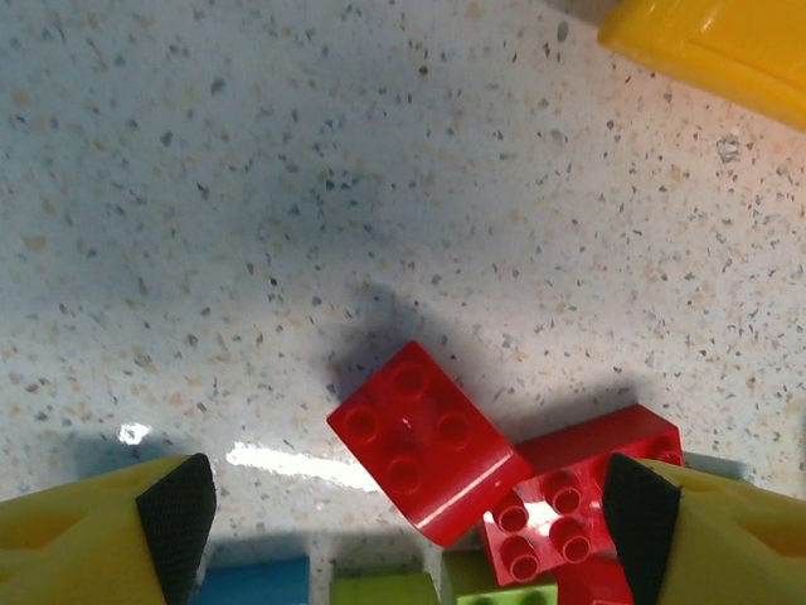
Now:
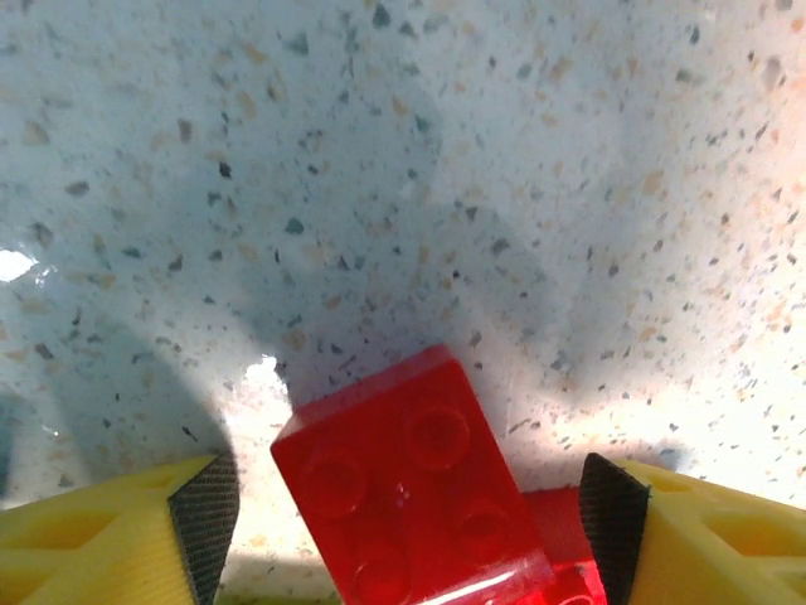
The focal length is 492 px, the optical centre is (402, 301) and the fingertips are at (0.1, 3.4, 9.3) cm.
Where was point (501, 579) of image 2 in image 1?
[488, 474]
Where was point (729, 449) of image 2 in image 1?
[681, 375]
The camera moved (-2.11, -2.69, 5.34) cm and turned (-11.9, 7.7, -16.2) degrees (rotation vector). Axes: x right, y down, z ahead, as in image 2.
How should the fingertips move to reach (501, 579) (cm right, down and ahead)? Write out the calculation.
Same point in image 1: (488, 474)
Lens distortion: small
With the camera's turn undone = (488, 474) rotated by (11.9, -7.7, 16.2) degrees = (384, 373)
Parallax in y = 373 - 579 = -206 px
Pixels from centre = 373 - 301 = 72 px
Depth = (focal length * move down - pixels from centre * move ahead) / parallax = (492 * (-2.69) - 72 * 5.34) / (-206) = (-1323.48 - 384.48) / (-206) = -1707.96 / (-206) = 8.3 cm
Right of the camera = (x - centre x) * depth / focal length = (501 - 402) * 8.3 / 492 = 1.7 cm
Down from the camera = (y - centre y) * depth / focal length = (579 - 301) * 8.3 / 492 = 4.7 cm
Offset = (right, down, depth) - fingertips = (1.7, 4.7, 8.3) - (0.1, 3.4, 9.3) = (1.6, 1.3, -1.0) cm
Between the fingers? yes
